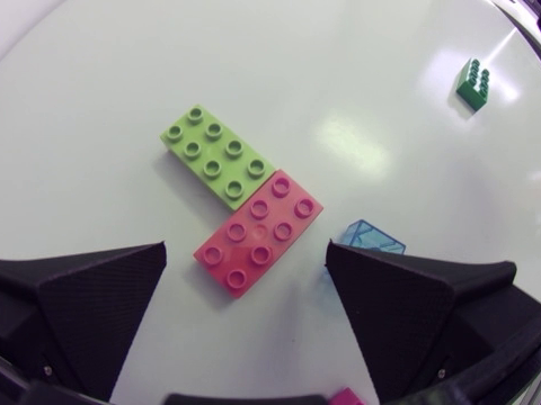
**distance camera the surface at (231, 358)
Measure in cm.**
12.4cm from the camera.

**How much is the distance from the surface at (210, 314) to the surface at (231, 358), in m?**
It comes to 0.029m.

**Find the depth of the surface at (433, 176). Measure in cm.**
I'd say 16.1cm.

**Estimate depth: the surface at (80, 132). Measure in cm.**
Its depth is about 15.0cm.

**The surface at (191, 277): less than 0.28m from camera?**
Yes.

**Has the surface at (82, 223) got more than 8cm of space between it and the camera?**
Yes.

